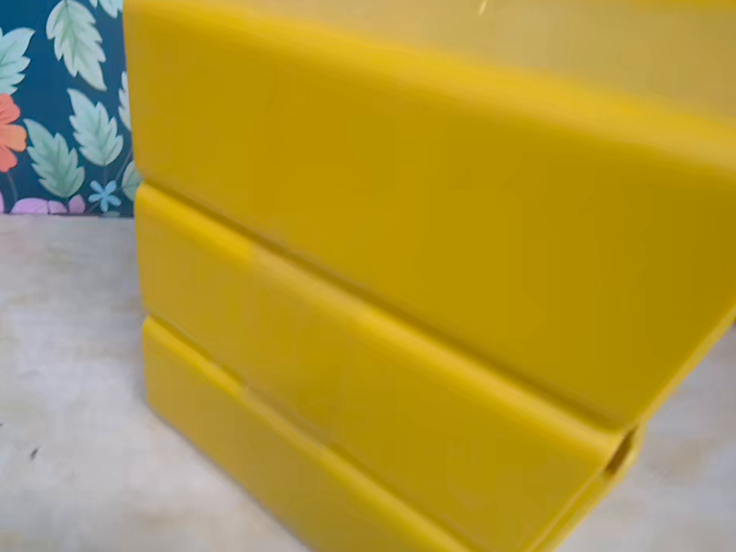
From the viewpoint of this photo, the spot at pixel x=224, y=493 is 28 centimeters away.
The camera is separated from the spot at pixel x=375, y=433 by 21 centimeters.
distance from the spot at pixel x=375, y=433 to the spot at pixel x=53, y=422 is roughly 21 centimeters
In this photo, of the spot at pixel x=380, y=279 and the spot at pixel x=6, y=65, the more distant one is the spot at pixel x=6, y=65.
From the look of it, the spot at pixel x=412, y=91 is 16 centimeters from the camera.
The direct distance between the spot at pixel x=6, y=65 and the spot at pixel x=380, y=279 works out to 44 centimeters.
The camera sees the spot at pixel x=180, y=440 at a depth of 30 centimeters.
